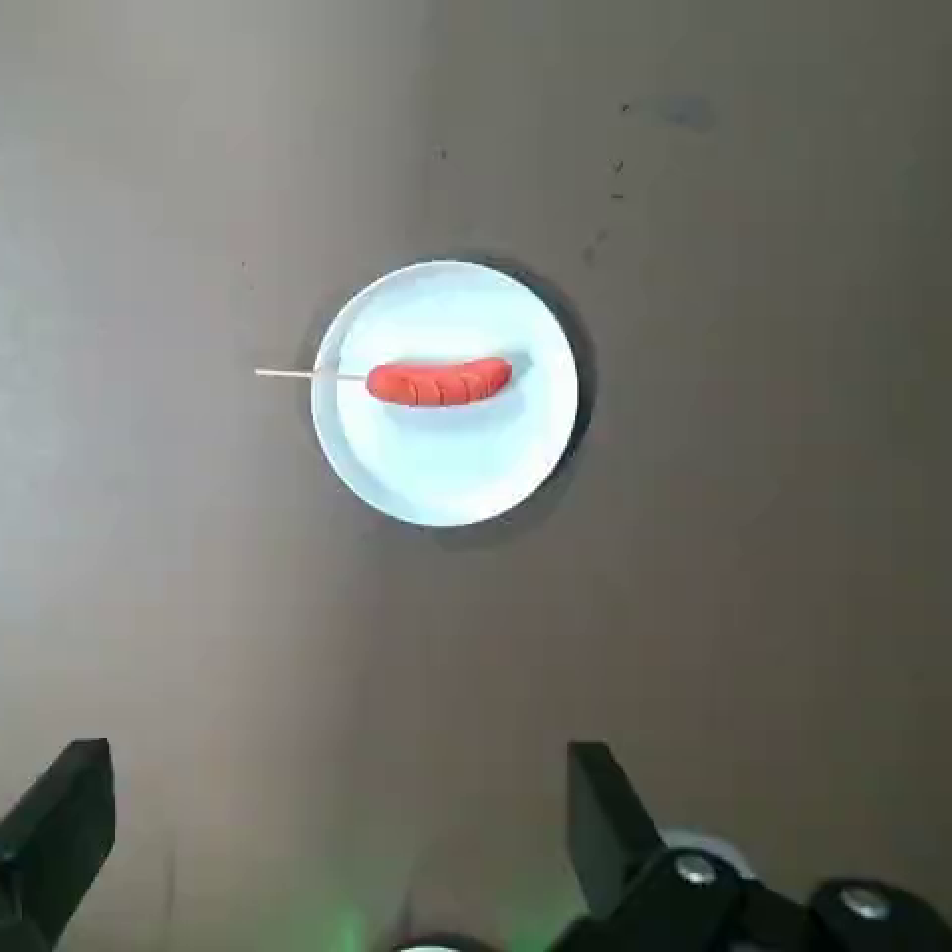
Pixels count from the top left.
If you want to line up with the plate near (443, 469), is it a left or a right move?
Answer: Right.
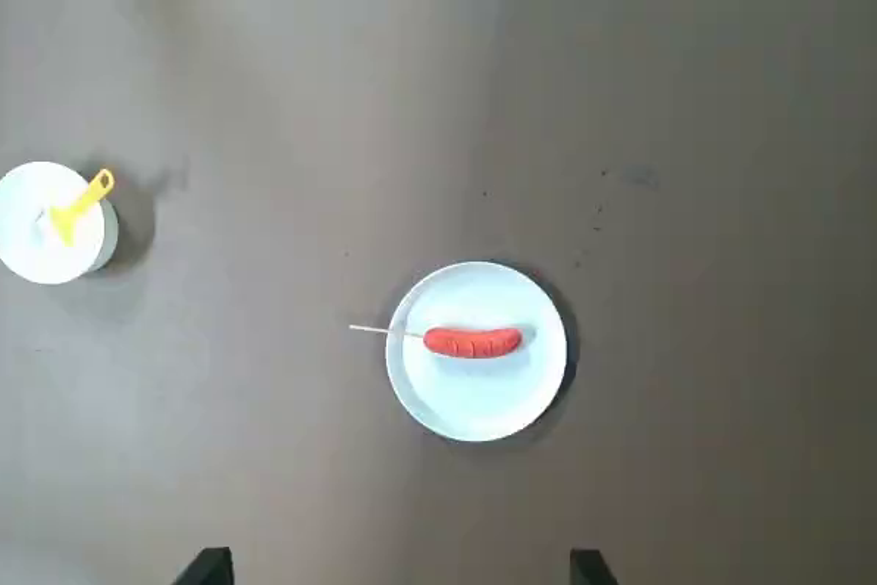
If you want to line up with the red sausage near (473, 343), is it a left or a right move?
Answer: Right.
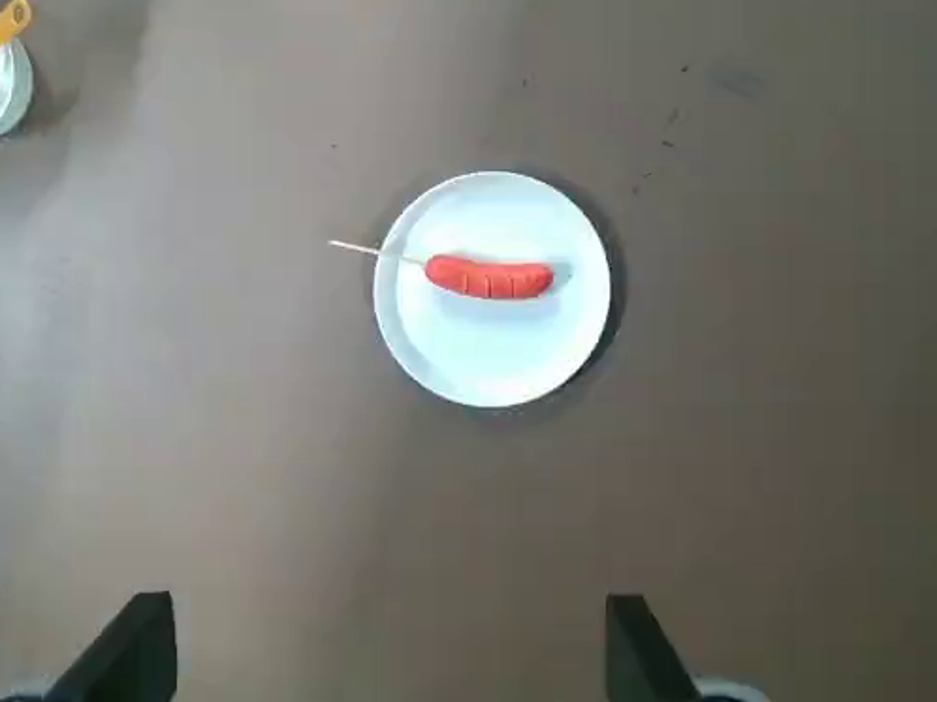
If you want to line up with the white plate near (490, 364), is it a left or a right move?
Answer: Right.
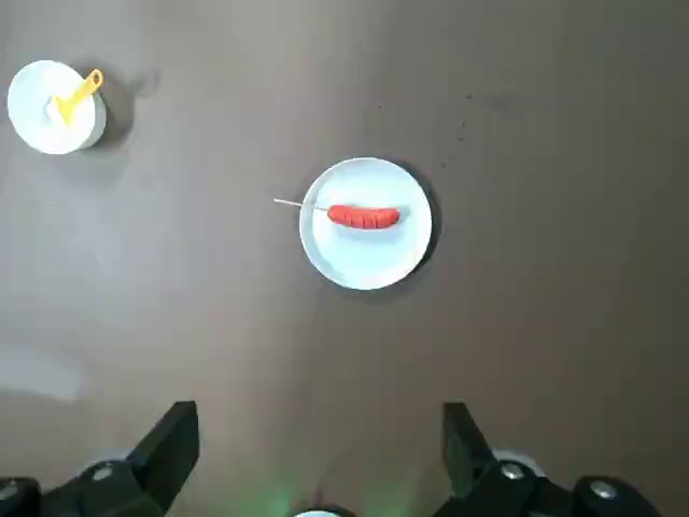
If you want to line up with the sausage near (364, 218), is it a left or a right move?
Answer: Right.
